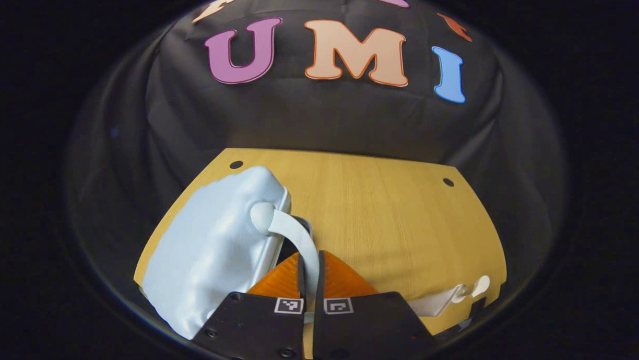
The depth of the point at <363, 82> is forty-three centimetres.
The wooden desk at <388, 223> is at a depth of thirty-nine centimetres.
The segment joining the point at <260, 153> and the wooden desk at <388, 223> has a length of fifty-six centimetres.
